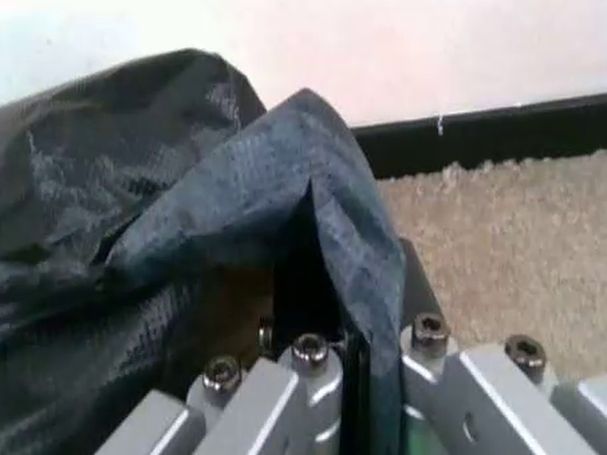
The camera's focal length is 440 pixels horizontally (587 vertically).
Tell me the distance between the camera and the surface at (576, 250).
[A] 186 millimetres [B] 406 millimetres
[B] 406 millimetres
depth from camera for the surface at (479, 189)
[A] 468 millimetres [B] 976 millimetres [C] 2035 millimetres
[A] 468 millimetres
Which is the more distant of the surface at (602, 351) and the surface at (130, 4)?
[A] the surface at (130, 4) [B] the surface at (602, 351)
[A] the surface at (130, 4)
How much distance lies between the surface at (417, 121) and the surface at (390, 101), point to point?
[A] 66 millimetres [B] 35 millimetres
[B] 35 millimetres
